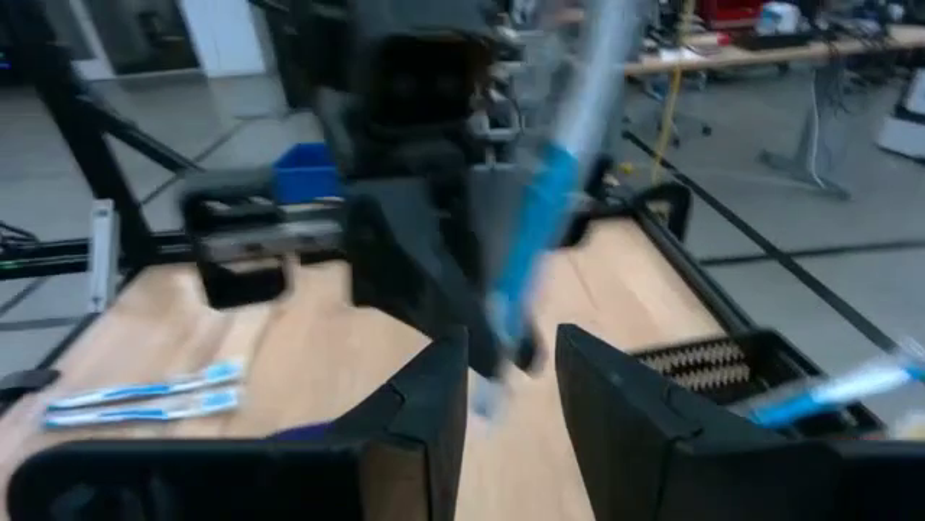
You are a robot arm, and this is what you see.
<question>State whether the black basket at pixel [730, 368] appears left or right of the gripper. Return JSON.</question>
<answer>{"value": "right"}</answer>
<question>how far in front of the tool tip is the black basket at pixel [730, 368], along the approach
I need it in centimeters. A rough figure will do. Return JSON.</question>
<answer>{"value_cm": 25}</answer>
